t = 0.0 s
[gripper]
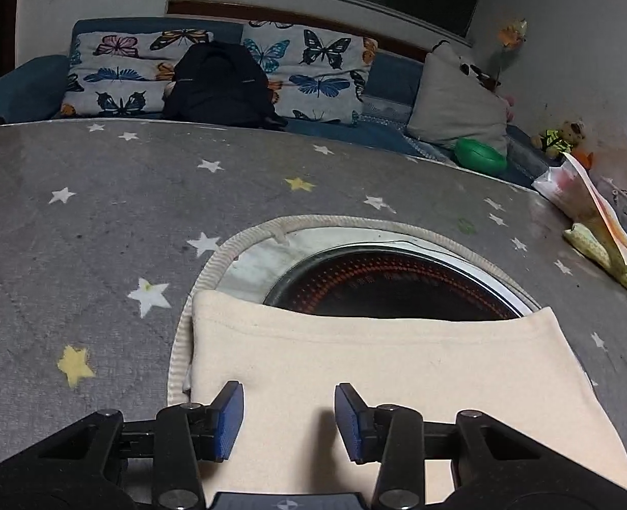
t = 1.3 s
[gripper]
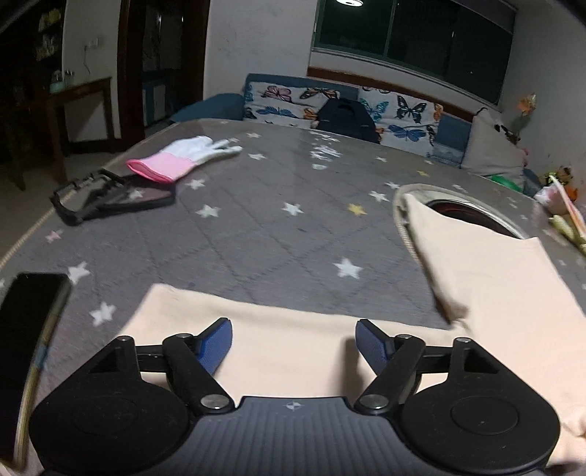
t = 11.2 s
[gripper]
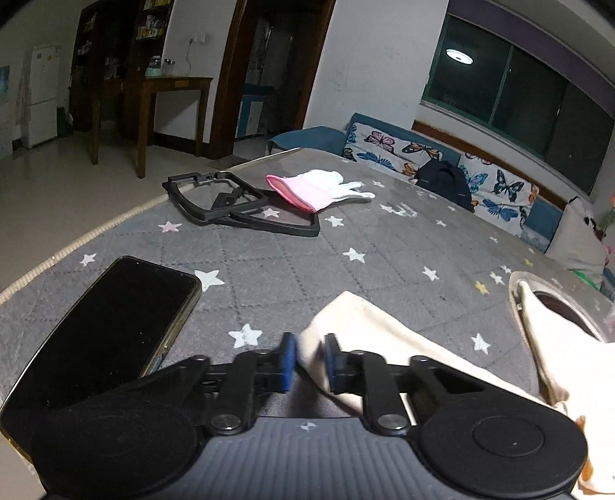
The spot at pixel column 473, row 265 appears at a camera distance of 34 cm.
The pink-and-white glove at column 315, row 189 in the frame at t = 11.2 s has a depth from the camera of 36 cm.
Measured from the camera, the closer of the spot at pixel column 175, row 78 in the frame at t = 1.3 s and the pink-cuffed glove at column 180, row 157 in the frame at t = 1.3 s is the pink-cuffed glove at column 180, row 157 in the frame at t = 1.3 s.
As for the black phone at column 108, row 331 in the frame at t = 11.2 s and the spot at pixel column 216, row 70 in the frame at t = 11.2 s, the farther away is the spot at pixel column 216, row 70 in the frame at t = 11.2 s.
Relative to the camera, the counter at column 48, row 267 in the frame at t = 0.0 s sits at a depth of 19 cm.
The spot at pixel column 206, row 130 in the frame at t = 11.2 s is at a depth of 231 cm.
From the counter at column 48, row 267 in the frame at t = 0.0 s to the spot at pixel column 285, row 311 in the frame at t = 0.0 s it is 15 cm.
